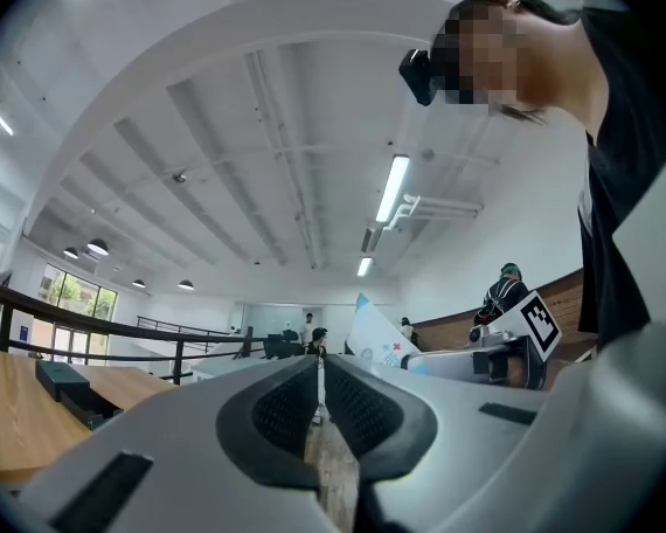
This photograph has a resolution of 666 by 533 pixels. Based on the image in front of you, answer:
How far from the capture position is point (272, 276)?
21.653 feet

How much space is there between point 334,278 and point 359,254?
155.8 centimetres

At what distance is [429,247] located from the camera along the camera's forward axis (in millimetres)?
4433

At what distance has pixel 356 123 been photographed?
2.02 meters

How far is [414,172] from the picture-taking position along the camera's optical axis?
103.34 inches

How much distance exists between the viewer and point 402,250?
4764mm

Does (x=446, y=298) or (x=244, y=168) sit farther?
(x=446, y=298)

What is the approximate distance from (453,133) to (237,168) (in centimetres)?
358.6

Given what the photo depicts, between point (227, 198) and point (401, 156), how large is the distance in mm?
3656

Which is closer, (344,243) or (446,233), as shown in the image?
(446,233)

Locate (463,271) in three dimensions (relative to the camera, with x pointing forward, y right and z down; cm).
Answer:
(314.4, 261.0, 10.7)

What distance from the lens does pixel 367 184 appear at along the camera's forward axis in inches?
119.40

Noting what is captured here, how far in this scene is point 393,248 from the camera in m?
4.68

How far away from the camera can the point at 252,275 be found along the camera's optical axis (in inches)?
257.88

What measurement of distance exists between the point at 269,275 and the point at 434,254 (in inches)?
221.35

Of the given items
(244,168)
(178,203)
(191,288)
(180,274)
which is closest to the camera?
(244,168)

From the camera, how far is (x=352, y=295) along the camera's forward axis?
21.324ft

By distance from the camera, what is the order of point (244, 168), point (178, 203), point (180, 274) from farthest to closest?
point (180, 274) > point (178, 203) > point (244, 168)

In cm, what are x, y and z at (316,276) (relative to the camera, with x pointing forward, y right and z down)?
(670.5, -64.4, 38.2)

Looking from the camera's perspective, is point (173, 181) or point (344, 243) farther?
point (344, 243)

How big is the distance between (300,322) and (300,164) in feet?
18.05

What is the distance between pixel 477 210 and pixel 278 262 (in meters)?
5.89

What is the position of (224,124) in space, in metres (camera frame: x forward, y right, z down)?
(1.942, -1.580, -2.134)
